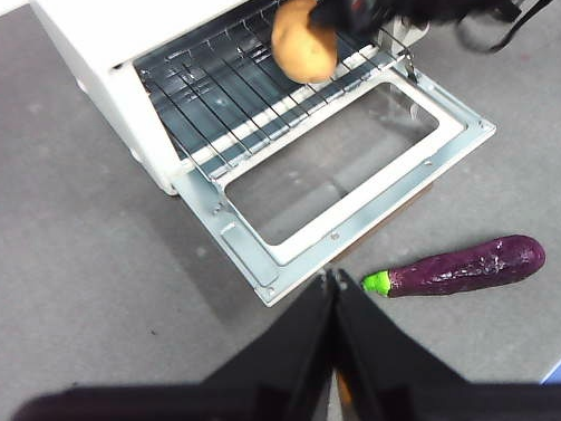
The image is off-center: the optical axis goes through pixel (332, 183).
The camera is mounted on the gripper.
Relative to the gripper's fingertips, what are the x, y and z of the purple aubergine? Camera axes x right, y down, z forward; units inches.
(5.7, 1.5, 12.7)

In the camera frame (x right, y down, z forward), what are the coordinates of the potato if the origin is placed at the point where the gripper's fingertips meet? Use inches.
(-1.1, -6.0, 13.4)

